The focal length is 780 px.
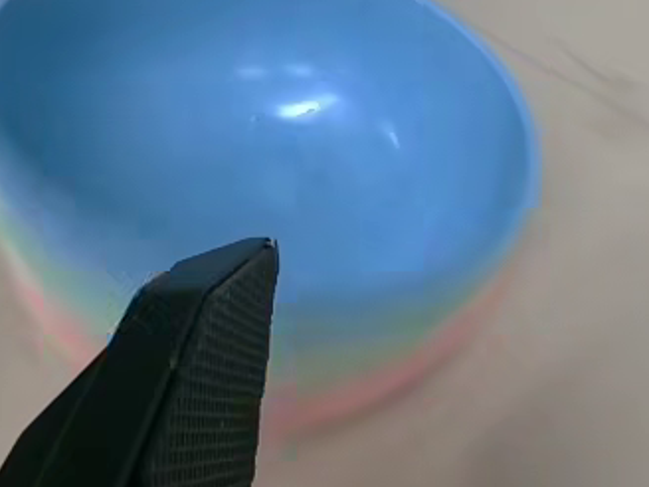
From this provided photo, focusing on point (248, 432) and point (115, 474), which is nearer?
point (115, 474)

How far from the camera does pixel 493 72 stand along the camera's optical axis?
0.239 meters

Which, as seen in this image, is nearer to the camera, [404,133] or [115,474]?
[115,474]

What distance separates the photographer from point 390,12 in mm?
253

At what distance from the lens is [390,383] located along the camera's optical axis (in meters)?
0.211

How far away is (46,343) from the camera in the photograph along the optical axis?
22.1cm

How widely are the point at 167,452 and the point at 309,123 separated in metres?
0.202

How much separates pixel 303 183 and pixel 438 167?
43mm

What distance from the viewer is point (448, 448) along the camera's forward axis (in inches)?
8.17

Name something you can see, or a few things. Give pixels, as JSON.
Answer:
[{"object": "pink bowl", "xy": [355, 389]}, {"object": "green bowl", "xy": [363, 339]}]

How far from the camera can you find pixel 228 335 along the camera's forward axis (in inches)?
3.28

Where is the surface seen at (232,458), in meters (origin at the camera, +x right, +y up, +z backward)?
(-0.009, -0.022, -0.083)

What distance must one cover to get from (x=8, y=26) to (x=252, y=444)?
0.520 ft

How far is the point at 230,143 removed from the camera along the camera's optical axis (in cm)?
25.3

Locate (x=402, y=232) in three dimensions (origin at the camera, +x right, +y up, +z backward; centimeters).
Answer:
(2.4, 0.3, -23.4)

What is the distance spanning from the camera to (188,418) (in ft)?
0.234

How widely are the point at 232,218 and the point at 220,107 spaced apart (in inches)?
1.68
